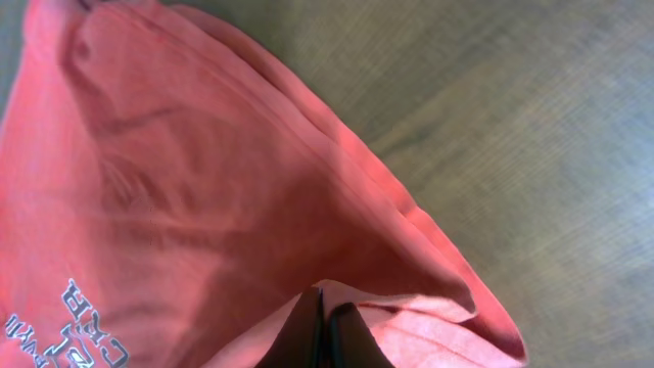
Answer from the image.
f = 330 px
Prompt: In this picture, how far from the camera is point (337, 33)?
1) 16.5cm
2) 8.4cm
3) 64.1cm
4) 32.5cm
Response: 1

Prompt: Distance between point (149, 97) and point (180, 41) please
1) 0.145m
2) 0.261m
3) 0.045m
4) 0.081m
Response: 3

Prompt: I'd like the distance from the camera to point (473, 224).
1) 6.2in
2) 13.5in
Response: 1

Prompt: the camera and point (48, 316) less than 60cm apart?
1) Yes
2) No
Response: 1

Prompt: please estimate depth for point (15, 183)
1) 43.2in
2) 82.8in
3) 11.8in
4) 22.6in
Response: 3

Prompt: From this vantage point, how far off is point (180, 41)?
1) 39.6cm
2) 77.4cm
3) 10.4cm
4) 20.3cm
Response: 4

